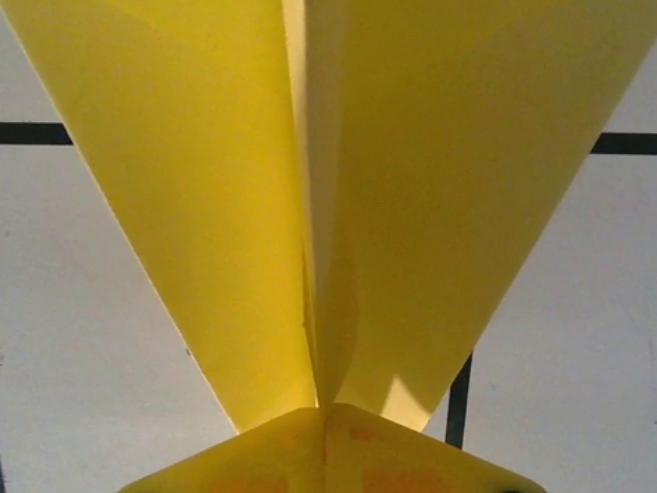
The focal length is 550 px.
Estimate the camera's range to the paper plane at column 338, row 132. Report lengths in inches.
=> About 3.8 inches
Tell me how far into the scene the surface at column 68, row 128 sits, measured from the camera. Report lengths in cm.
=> About 9.4 centimeters
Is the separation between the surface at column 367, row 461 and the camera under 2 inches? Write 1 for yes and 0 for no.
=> 0
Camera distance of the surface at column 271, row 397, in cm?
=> About 11.0 centimeters
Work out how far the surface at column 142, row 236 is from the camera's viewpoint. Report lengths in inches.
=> About 3.9 inches
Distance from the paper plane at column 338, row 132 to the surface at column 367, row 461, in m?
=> About 0.053 meters
